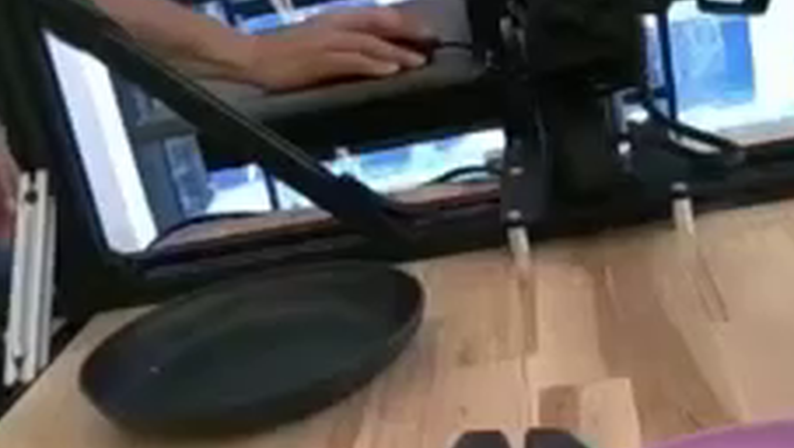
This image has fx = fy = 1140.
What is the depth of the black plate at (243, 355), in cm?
62.5
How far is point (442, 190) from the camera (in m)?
0.863
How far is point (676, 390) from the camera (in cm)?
52.3
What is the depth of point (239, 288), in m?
0.729
